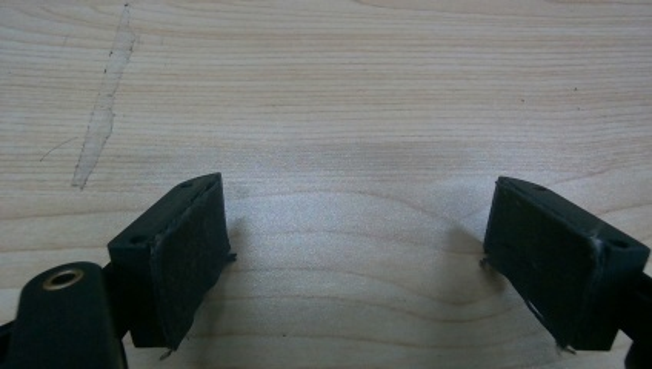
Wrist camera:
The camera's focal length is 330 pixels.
| larger camera distance the point at <500, 265> or the point at <557, 145> | point at <557, 145> |
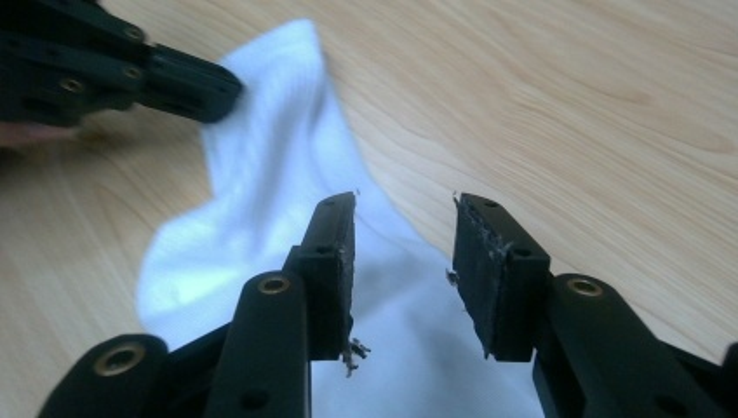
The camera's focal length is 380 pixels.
| larger camera distance the point at <180, 159> or the point at <472, 246> | point at <180, 159> |
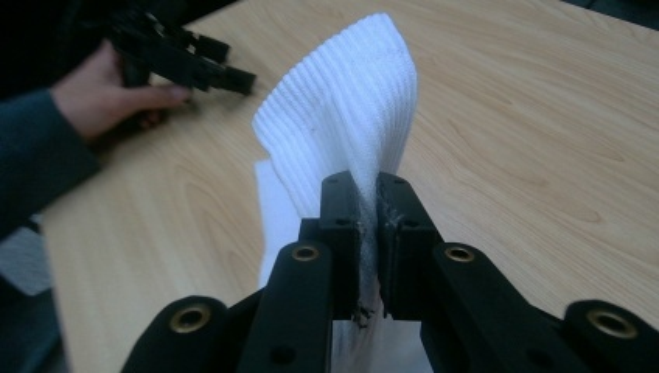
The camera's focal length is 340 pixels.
| larger camera distance the point at <260, 76> or the point at <271, 177> | point at <260, 76> |
